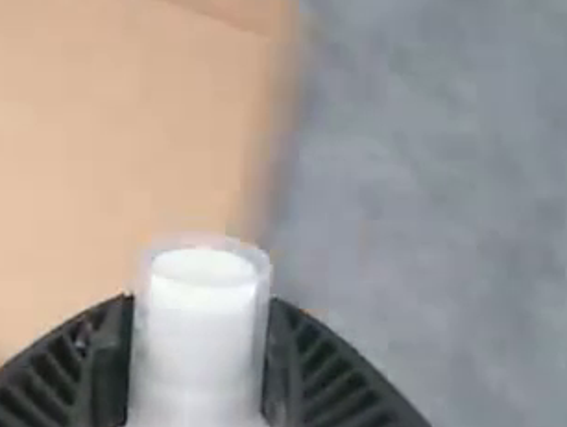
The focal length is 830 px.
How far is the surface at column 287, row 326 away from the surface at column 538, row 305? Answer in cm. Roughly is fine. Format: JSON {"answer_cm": 16}
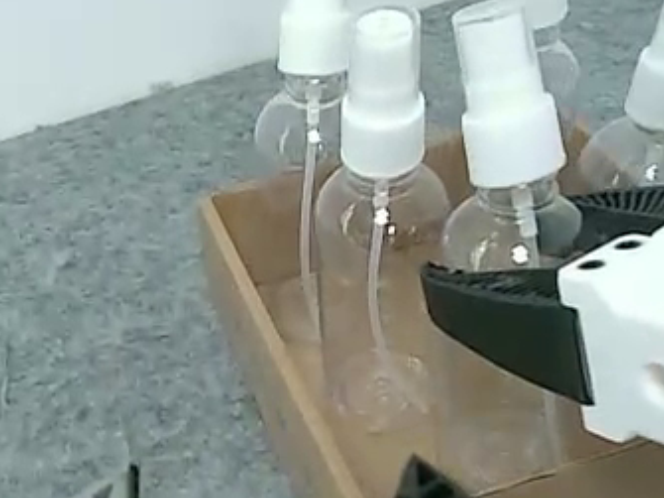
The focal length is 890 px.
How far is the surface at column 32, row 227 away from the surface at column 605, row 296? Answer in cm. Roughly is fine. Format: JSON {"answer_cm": 30}
